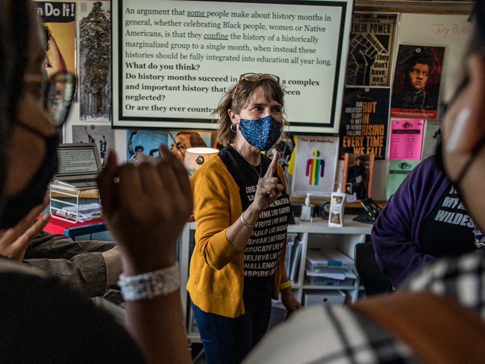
the eyeglasses seen at 56,94 camera distance:
26 inches
the plastic storage bin seen at 323,297 camera range:
102 inches
